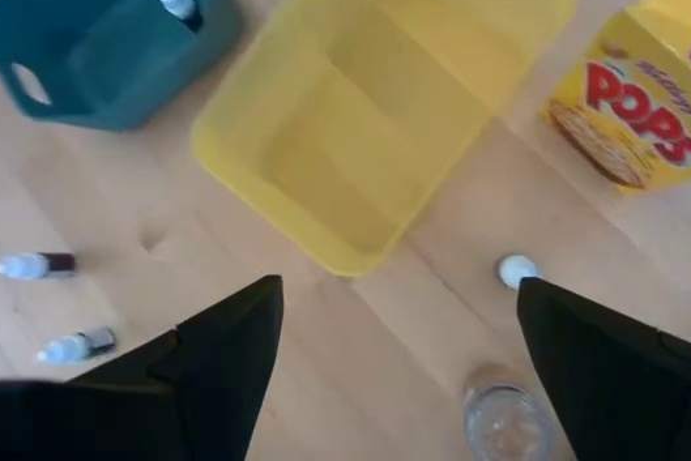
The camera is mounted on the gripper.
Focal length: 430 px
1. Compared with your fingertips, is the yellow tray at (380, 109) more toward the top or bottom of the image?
Top.
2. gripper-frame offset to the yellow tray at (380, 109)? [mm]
left 1, up 28 and forward 191
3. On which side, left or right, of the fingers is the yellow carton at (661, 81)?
right
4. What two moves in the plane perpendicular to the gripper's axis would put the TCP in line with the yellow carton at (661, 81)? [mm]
right 97 and up 50
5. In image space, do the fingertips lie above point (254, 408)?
Yes.
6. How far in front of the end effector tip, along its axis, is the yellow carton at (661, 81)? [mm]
66
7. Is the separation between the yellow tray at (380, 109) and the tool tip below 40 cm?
Yes.
